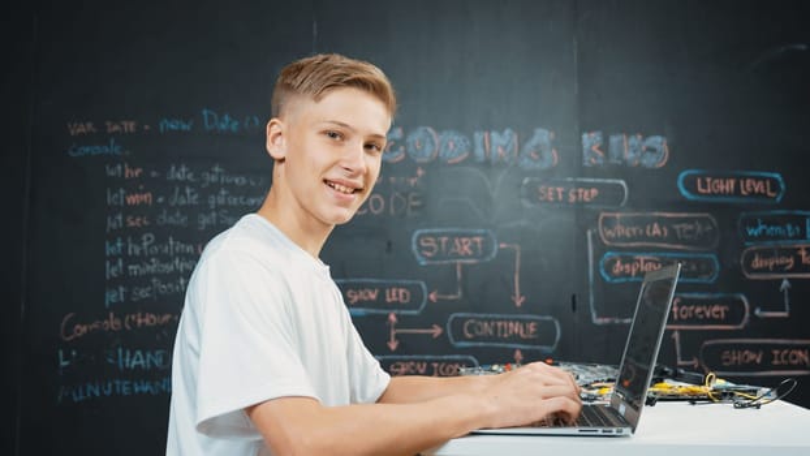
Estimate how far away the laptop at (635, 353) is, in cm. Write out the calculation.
Opposite edges: (492, 434), (680, 264)
Actual size ≈ 42.6 cm
Apparent size = √((680 - 492)² + (434 - 264)²) = 253 px
Focal length ≈ 680 px
Distance from the camera = focal length × actual size / apparent size = 680 × 42.6 / 253 = 114.5 cm
